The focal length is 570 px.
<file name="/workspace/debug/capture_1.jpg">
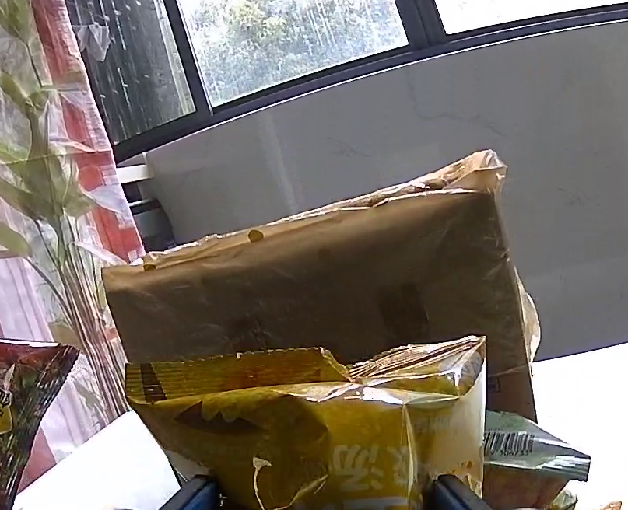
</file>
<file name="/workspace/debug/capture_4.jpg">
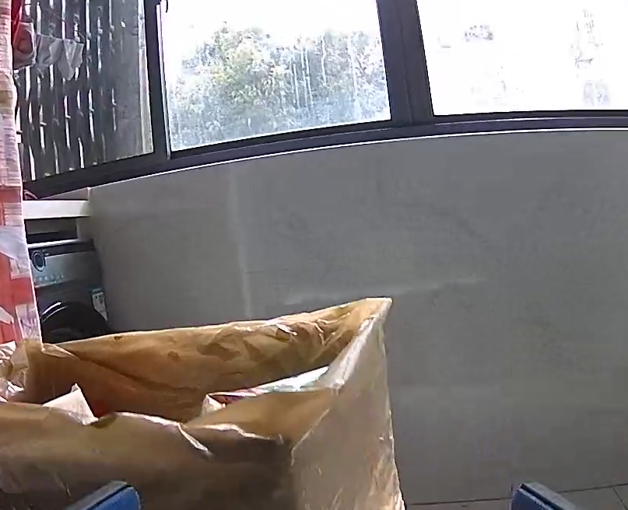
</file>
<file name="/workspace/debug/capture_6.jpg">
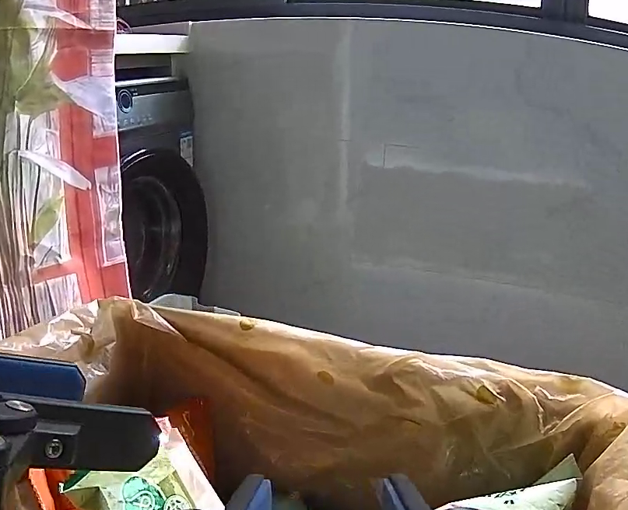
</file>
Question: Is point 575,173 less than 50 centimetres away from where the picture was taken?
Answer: no

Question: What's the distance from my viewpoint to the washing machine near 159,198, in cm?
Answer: The washing machine near 159,198 sits about 127.4 centimetres away.

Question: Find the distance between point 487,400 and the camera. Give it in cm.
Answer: About 26.4 centimetres.

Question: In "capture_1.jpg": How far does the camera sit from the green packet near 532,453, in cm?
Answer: Around 23.3 centimetres.

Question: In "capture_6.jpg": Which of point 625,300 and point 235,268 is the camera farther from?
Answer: My answer is point 235,268.

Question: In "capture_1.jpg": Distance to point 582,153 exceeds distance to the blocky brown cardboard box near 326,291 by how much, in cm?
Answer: The gap is 113.6 centimetres.

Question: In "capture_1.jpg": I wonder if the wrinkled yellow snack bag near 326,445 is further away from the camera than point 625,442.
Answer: no

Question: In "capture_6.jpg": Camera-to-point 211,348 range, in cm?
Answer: 32.4 centimetres from the camera.

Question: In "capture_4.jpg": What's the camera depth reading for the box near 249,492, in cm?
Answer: Close to 17.2 centimetres.

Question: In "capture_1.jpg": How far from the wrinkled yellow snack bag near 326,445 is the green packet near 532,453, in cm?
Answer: I'd say 16.4 centimetres.

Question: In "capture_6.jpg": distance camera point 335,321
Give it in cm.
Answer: 152.7 centimetres or so.

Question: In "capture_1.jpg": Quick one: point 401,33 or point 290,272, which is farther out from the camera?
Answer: My answer is point 401,33.

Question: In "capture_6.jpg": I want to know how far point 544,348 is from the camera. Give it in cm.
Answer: About 136.1 centimetres from the camera.

